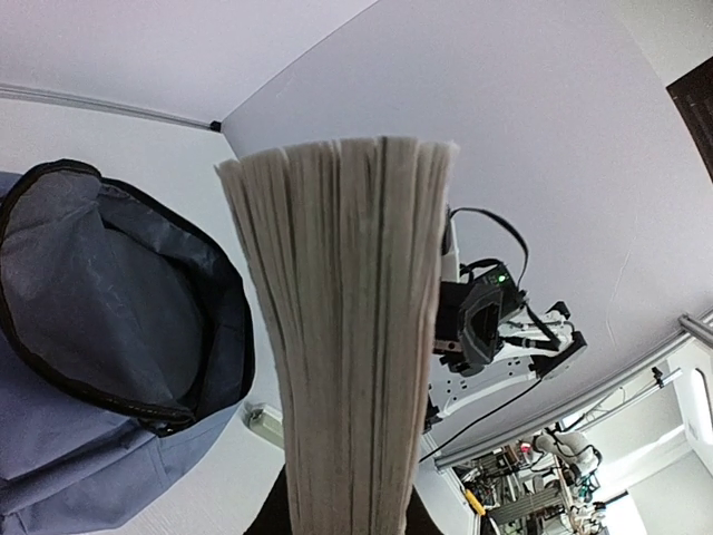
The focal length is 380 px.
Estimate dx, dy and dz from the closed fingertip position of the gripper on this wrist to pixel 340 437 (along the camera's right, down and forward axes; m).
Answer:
(-0.001, -0.024, -0.038)

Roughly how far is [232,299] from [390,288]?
0.461 metres

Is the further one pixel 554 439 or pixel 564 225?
pixel 554 439

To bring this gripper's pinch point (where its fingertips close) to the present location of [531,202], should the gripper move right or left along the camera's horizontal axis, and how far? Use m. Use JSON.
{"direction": "right", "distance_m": 0.392}

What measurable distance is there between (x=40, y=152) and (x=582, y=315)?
40.76 inches

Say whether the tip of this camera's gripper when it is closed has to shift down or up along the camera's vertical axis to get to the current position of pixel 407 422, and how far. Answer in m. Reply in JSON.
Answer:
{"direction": "up", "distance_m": 0.027}

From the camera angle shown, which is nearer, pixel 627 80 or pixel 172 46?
pixel 172 46

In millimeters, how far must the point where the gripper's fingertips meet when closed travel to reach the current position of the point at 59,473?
272

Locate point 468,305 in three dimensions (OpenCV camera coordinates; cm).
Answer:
(8.6, 3.2, 25.8)

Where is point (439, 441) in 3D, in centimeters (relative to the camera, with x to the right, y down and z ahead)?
(24.0, 46.9, 88.8)

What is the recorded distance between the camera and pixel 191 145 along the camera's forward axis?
0.727m

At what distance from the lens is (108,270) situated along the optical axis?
308 mm

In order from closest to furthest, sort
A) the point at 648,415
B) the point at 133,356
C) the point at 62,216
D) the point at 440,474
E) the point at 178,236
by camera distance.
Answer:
1. the point at 62,216
2. the point at 133,356
3. the point at 178,236
4. the point at 440,474
5. the point at 648,415

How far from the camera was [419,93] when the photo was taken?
76.5 centimetres

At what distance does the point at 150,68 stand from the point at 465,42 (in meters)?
0.648

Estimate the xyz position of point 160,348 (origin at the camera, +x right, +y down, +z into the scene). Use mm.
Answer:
(-216, 102, 398)

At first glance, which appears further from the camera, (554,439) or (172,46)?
(554,439)

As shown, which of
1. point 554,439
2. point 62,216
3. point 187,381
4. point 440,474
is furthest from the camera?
point 554,439

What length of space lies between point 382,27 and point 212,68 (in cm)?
39.5

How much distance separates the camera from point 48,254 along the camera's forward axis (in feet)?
0.767

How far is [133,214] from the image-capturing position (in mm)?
431

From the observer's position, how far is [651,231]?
2.148 feet

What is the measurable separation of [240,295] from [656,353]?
2.970 feet

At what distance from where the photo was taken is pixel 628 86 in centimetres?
61.7

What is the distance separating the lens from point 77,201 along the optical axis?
276 millimetres

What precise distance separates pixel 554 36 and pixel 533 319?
62.9cm

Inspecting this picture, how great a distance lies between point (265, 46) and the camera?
71.6 centimetres
